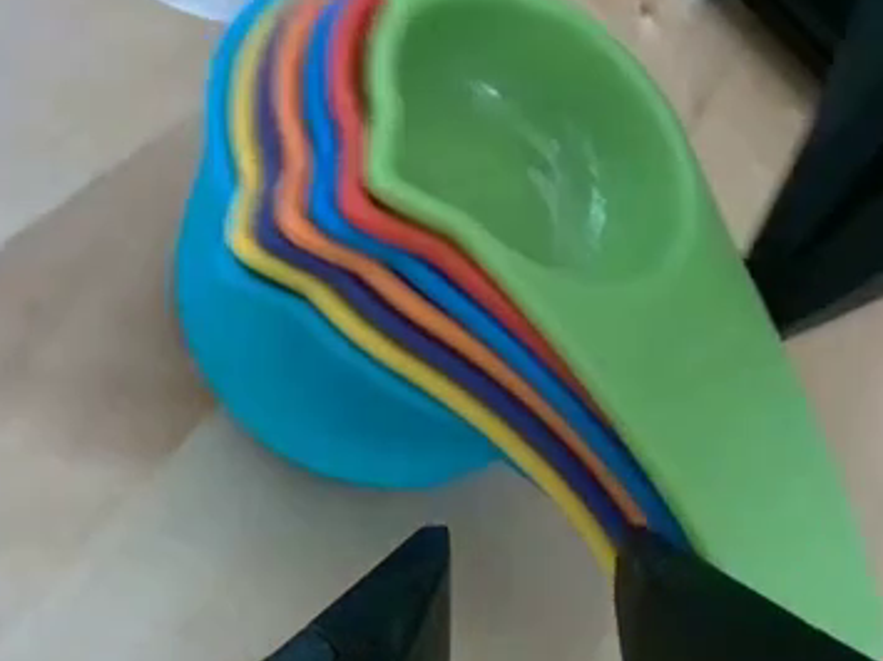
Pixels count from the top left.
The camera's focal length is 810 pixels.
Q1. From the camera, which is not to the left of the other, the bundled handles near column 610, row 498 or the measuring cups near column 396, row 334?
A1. The bundled handles

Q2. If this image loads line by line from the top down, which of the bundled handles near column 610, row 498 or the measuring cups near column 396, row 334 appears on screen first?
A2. The measuring cups

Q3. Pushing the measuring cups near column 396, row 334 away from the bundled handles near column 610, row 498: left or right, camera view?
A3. Left

